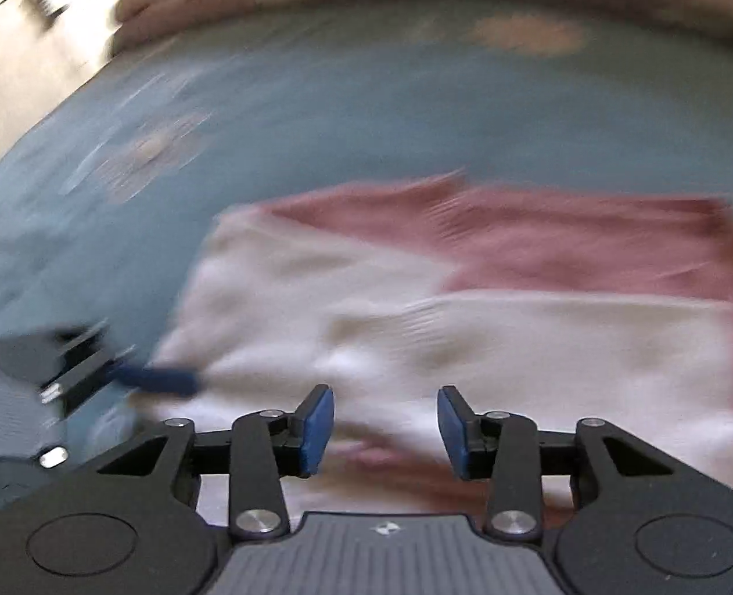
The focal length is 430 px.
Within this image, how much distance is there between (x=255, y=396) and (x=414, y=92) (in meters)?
0.31

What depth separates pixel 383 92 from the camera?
0.38 meters

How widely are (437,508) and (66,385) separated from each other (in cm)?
18.0

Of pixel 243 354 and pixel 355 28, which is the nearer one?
pixel 243 354

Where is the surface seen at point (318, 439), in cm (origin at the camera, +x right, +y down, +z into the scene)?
(-1.3, 3.6, 10.5)

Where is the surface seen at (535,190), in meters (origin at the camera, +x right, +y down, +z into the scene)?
(0.111, -0.071, 0.265)

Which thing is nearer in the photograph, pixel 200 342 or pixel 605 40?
pixel 200 342

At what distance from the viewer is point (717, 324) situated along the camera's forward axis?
174 mm

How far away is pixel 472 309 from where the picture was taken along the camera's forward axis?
218mm

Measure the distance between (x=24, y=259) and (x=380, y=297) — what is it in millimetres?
411

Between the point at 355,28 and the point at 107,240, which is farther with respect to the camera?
the point at 355,28

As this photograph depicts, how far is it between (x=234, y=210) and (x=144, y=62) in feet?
2.31

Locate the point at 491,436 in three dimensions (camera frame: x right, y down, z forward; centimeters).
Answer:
(2.9, 3.3, 9.5)

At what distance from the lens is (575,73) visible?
35.5 centimetres

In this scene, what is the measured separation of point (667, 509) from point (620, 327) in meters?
0.17

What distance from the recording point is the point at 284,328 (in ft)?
0.77

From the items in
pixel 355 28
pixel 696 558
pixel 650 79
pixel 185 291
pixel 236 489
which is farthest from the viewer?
pixel 355 28

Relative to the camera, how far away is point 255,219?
0.28 m

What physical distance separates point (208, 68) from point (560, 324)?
1.977 ft

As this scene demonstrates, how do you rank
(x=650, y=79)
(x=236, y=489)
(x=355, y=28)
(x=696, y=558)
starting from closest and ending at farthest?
(x=696, y=558) < (x=236, y=489) < (x=650, y=79) < (x=355, y=28)

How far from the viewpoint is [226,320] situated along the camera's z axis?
241 mm

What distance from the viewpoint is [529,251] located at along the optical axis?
23.3 centimetres

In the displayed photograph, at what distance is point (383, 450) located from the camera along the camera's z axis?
0.601ft
